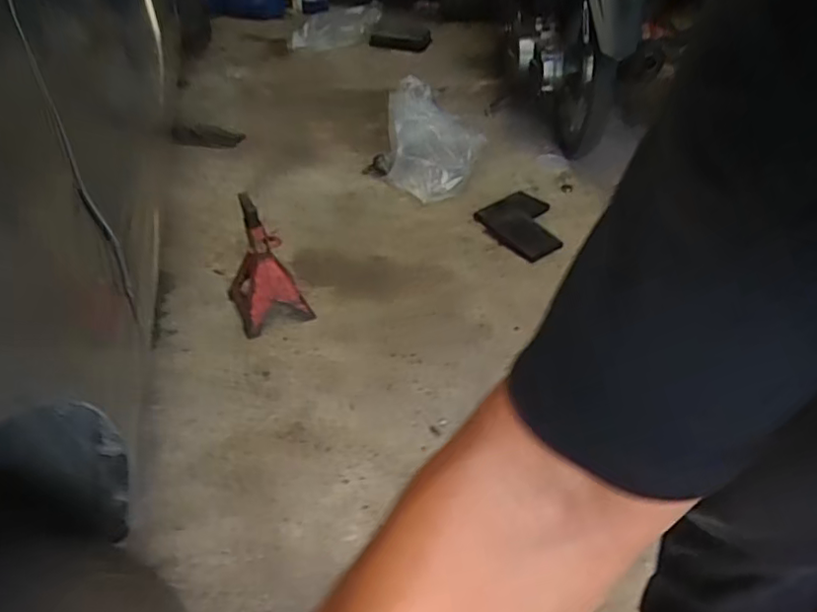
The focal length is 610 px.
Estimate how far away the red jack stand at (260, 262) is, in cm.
135.1
